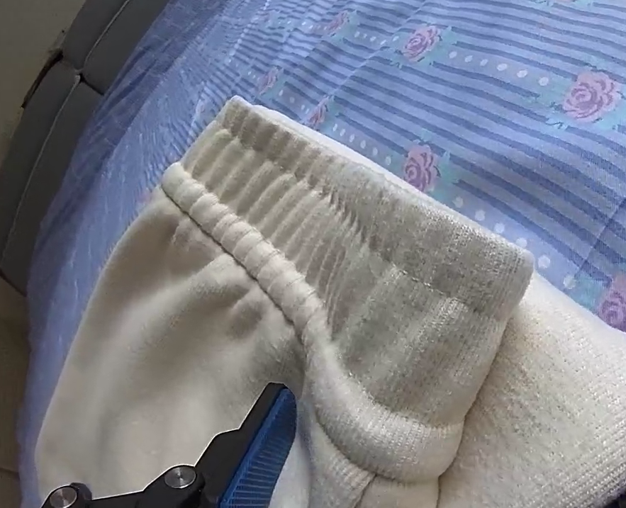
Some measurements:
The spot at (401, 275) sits 8 cm from the camera.
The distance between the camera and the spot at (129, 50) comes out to 131 cm.
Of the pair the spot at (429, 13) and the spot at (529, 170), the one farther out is the spot at (429, 13).
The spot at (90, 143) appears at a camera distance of 116 cm.
